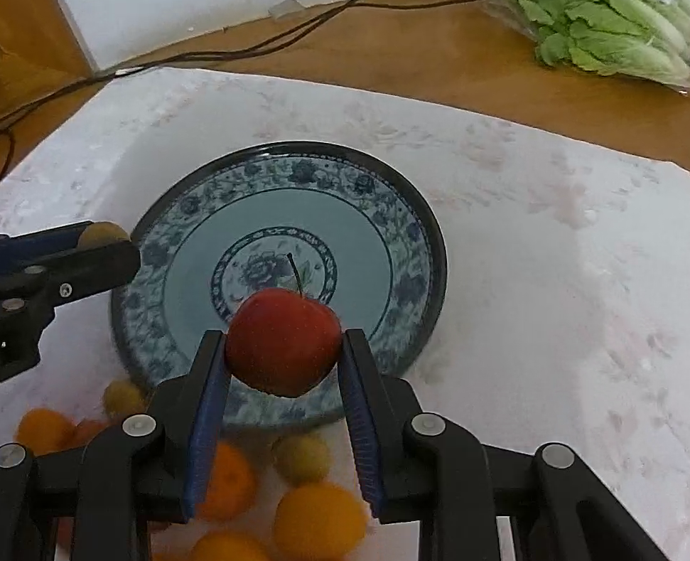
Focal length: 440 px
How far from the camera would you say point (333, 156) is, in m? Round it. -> 0.26 m, roughly.
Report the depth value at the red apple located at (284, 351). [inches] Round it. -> Looks like 4 in.
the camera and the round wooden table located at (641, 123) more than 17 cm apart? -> yep
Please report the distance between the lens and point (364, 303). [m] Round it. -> Estimated at 0.22 m.
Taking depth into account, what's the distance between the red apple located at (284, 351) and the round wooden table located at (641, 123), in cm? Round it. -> It comes to 35 cm.
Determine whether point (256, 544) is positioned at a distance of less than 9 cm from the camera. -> nope
